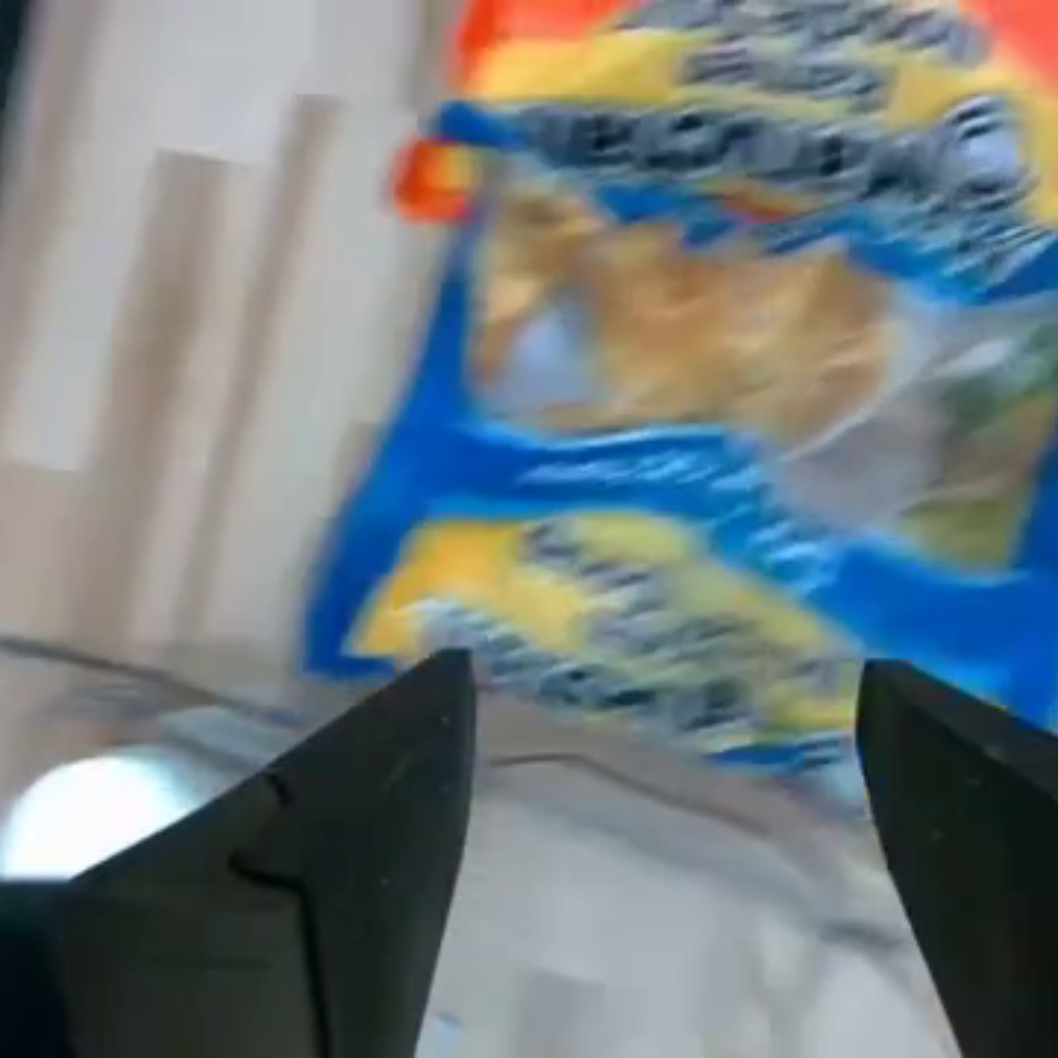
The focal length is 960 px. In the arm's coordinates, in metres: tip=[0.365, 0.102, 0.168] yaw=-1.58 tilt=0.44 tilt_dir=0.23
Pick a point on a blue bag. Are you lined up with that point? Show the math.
Blue bag: pixel (759, 383)
Going straight down, the gripper lands at: (683, 663)
Gap right in the picture ≈ 0.013 m
Gap up in the picture ≈ 0.046 m
Picture right, in the arm's axes = (cos(yaw), sin(yaw)) = (cos(-1.58), sin(-1.58)) = (-0.009, -1.000)
Picture up, in the arm's axes = (-sin(yaw), cos(yaw)) = (1.000, -0.009)
Move = gap right * picture right + gap up * picture up = 0.013 * (-0.009, -1.000) + 0.046 * (1.000, -0.009) = (0.046, -0.013) m
New position = tip + move = (0.365, 0.102) + (0.046, -0.013) = (0.411, 0.089) m
Distance to move = sqrt(0.046^2 + (-0.013)^2) = 0.048 m
Lined up (within 0.02 m)? 0.048 >= 0.02, so no
